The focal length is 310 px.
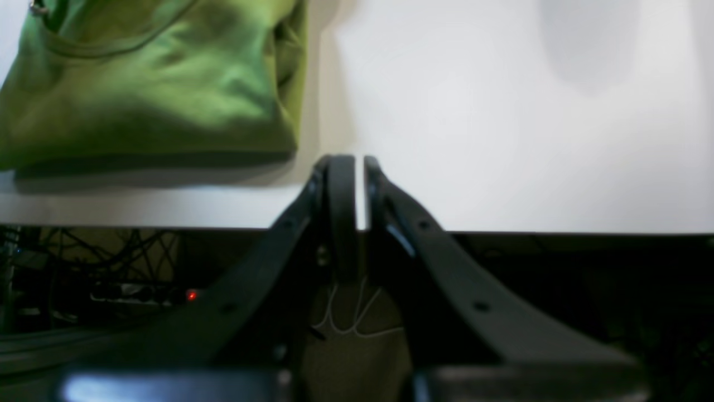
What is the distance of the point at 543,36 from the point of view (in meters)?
0.213

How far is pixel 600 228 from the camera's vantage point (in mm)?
187

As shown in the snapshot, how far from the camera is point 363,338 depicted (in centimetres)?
85.6

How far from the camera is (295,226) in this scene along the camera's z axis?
3.29 inches

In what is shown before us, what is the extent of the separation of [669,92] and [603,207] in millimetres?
100

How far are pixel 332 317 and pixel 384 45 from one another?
0.795 meters

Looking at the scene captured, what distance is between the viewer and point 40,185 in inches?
7.41

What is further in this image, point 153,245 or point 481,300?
point 153,245

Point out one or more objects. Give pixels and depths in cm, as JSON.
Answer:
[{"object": "worktop", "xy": [530, 139], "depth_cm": 19.7}, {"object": "T-shirt", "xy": [157, 84], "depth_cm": 16.5}]

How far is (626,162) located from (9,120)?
363 millimetres

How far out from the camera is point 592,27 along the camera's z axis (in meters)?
0.215

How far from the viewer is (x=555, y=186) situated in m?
0.191

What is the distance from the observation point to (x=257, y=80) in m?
0.165

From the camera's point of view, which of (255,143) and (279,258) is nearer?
(279,258)

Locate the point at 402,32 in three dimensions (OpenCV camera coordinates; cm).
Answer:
(3.1, -11.8, 21.3)

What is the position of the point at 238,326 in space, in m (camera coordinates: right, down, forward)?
(-0.021, 0.021, 0.053)

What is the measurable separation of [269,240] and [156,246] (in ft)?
3.232

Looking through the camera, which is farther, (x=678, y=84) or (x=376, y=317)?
(x=376, y=317)
